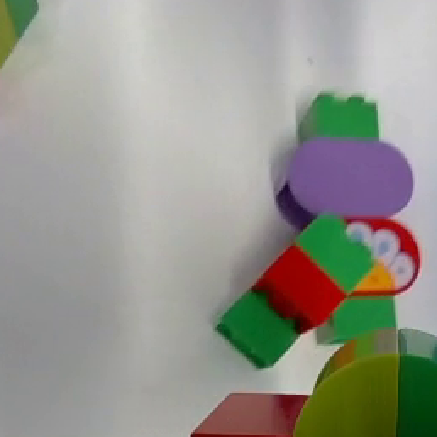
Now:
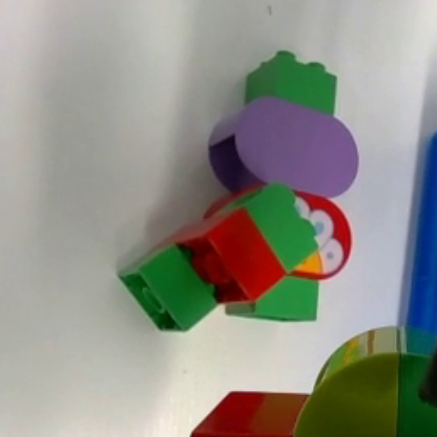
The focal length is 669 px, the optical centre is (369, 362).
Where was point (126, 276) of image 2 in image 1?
[218, 327]
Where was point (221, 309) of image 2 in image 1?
[306, 339]
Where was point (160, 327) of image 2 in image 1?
[257, 366]
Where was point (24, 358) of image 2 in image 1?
[146, 412]
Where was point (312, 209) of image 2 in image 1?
[375, 230]
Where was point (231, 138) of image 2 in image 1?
[286, 184]
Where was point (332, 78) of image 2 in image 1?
[372, 106]
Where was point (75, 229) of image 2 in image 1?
[171, 295]
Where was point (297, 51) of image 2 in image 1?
[335, 90]
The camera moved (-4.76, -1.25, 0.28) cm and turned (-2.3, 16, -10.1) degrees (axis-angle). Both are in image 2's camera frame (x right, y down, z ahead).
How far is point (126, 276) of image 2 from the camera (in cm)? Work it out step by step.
Match in image 1: (218, 327)
Lens distortion: small
Corrected for the turn = (218, 327) rotated by (2.3, -16, 10.1) degrees = (15, 248)
Parallax in x = 15 − 126 = -111 px
Pixels from centre = 15 − 369 = -354 px
Depth = (focal length × move right − pixels from centre × move ahead) ÷ parallax = (669 × (-4.76) − (-354) × 0.28) ÷ (-111) = (-3184.44 − (-99.12)) ÷ (-111) = -3085.32 ÷ (-111) = 27.8 cm
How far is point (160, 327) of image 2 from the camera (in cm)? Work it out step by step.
Match in image 1: (257, 366)
Lens distortion: small
Corrected for the turn = (257, 366) rotated by (2.3, -16, 10.1) degrees = (54, 299)
Parallax in x = 54 − 160 = -106 px
Pixels from centre = 54 − 369 = -315 px
Depth = (focal length × move right − pixels from centre × move ahead) ÷ parallax = (669 × (-4.76) − (-315) × 0.28) ÷ (-106) = (-3184.44 − (-88.2)) ÷ (-106) = -3096.24 ÷ (-106) = 29.2 cm
